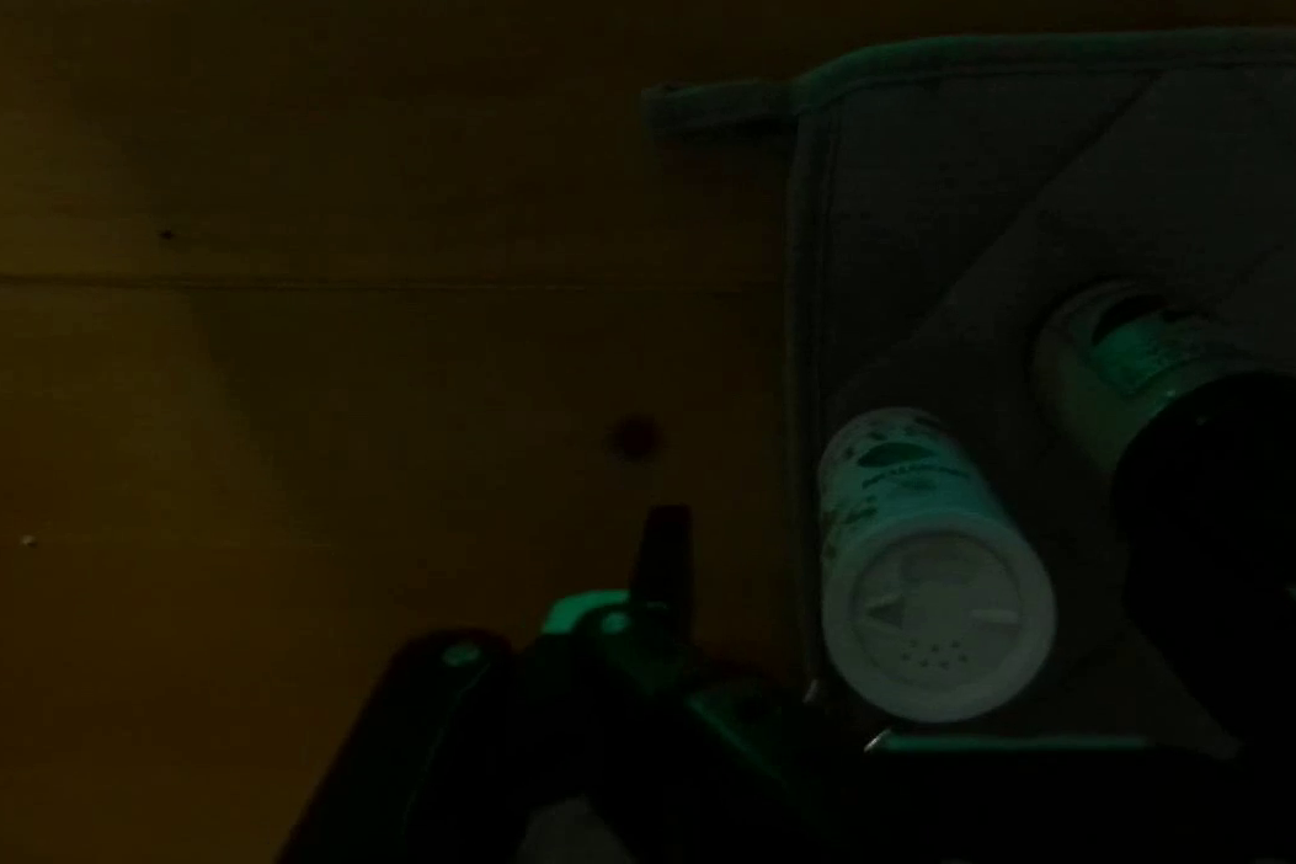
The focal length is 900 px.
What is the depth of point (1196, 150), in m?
0.225
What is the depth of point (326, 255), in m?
0.247
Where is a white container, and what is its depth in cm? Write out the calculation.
Location: (939, 619)
Endpoints: (821, 567), (1043, 562)
Span in pixels = sqrt((1043 - 821)**2 + (567 - 562)**2) = 222 px
Physical span ~ 3.9 cm
Depth = focal length * physical span / span in pixels = 900 * 3.9 / 222 = 15.8 cm
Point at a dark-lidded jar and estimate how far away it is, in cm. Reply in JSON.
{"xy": [1260, 478], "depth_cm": 15.9}
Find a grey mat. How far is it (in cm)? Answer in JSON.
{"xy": [1002, 187], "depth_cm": 23.0}
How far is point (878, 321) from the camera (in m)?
0.240
